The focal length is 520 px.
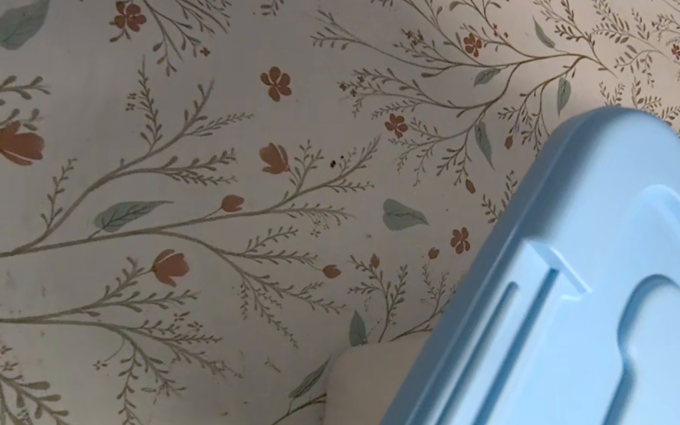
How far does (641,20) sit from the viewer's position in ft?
1.480

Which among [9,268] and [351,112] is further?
[351,112]

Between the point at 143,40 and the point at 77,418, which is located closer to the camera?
the point at 77,418

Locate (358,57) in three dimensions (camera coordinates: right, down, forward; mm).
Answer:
(15, -87, 338)

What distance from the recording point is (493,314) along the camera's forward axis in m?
0.117

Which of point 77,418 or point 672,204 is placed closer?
point 672,204

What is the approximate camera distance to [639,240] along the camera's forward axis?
13.8cm

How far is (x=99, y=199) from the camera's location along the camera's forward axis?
0.906 ft

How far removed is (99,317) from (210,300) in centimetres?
4.6

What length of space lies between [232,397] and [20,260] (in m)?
0.105

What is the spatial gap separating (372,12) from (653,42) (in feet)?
0.963

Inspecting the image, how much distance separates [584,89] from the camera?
1.336 feet

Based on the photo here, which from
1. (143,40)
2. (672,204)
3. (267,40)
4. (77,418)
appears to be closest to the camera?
(672,204)

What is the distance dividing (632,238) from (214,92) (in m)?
0.229

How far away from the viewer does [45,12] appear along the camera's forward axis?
11.10 inches

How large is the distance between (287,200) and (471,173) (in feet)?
0.422

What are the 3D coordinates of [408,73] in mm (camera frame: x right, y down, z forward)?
(47, -83, 349)

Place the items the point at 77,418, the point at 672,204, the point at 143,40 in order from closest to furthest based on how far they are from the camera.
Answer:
the point at 672,204
the point at 77,418
the point at 143,40

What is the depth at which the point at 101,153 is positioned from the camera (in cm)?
27.9

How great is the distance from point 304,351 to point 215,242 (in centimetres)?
7.1

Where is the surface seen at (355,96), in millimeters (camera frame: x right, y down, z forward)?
(13, -64, 333)

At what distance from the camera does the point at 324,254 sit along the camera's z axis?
0.310m

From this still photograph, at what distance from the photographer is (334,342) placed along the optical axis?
0.303 metres
